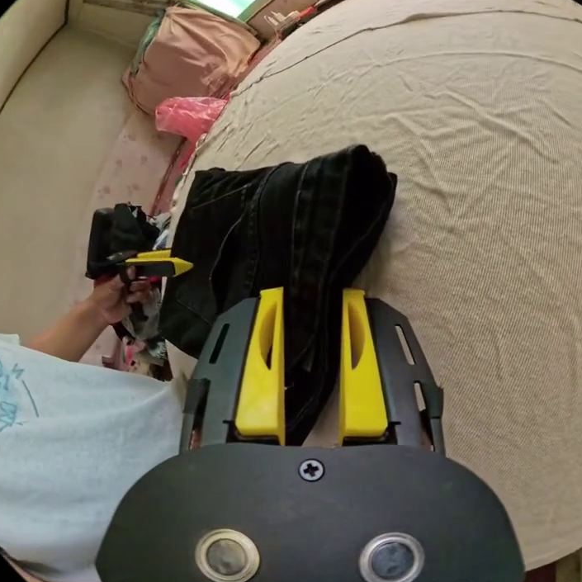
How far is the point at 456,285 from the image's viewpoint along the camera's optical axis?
0.174 m

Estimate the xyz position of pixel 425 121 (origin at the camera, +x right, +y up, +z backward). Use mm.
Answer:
(167, 217, -216)

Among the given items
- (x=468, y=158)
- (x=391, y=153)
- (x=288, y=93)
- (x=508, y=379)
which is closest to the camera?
(x=508, y=379)

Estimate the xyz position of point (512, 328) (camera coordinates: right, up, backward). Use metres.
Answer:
(0.180, -0.030, -0.133)

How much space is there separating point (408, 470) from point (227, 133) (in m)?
0.941

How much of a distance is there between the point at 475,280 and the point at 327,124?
351 mm

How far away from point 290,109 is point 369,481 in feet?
2.031

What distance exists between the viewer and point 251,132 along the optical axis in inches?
21.88

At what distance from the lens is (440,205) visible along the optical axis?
0.640 ft

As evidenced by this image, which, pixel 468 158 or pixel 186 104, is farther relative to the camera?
pixel 186 104

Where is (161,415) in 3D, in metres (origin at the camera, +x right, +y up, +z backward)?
(-0.249, -0.233, -0.364)

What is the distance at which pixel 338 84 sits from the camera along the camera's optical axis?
34.9 cm

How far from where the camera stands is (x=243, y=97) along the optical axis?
0.738m

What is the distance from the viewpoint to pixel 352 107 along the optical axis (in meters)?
0.308

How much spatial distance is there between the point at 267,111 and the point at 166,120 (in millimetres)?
920

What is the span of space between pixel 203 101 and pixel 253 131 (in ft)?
3.076

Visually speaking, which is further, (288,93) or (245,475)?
(288,93)

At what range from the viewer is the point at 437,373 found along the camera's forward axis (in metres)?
0.170

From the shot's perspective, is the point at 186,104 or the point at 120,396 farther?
the point at 186,104

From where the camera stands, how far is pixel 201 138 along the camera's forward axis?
41.55 inches

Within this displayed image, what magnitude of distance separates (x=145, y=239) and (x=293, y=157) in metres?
0.793

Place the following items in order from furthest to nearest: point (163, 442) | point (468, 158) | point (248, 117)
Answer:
point (248, 117), point (163, 442), point (468, 158)

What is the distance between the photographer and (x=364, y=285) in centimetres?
23.9
